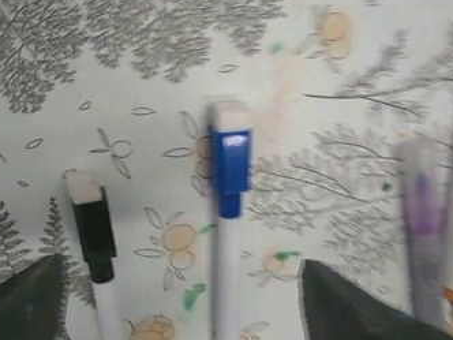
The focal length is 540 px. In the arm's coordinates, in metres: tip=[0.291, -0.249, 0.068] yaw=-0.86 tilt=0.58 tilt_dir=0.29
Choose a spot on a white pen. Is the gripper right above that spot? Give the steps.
White pen: pixel (85, 193)
Spot straight below the gripper: (146, 207)
Offset right in the picture ≈ -0.022 m
Offset up in the picture ≈ 0.008 m
Picture right, in the arm's axes = (cos(yaw), sin(yaw)) = (cos(-0.86), sin(-0.86)) = (0.652, -0.758)
Picture up, in the arm's axes = (-sin(yaw), cos(yaw)) = (0.758, 0.652)
Move = offset right × picture right + offset up × picture up = -0.022 × (0.652, -0.758) + 0.008 × (0.758, 0.652) = (-0.008, 0.022) m
New position = tip + move = (0.291, -0.249) + (-0.008, 0.022) = (0.283, -0.227) m
Distance to move = √((-0.008)² + 0.022²) = 0.023 m
Lined up (within 0.02 m)? 0.023 ≥ 0.02, so no
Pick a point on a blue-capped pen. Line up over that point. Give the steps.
Blue-capped pen: pixel (231, 122)
Spot straight below the gripper: (146, 207)
Offset right in the picture ≈ 0.028 m
Offset up in the picture ≈ 0.031 m
Picture right, in the arm's axes = (cos(yaw), sin(yaw)) = (cos(-0.86), sin(-0.86)) = (0.652, -0.758)
Picture up, in the arm's axes = (-sin(yaw), cos(yaw)) = (0.758, 0.652)
Move = offset right × picture right + offset up × picture up = 0.028 × (0.652, -0.758) + 0.031 × (0.758, 0.652) = (0.042, -0.001) m
New position = tip + move = (0.291, -0.249) + (0.042, -0.001) = (0.333, -0.250) m
Distance to move = √(0.042² + (-0.001)²) = 0.042 m
Already lined up (within 0.02 m)? 0.042 ≥ 0.02, so no
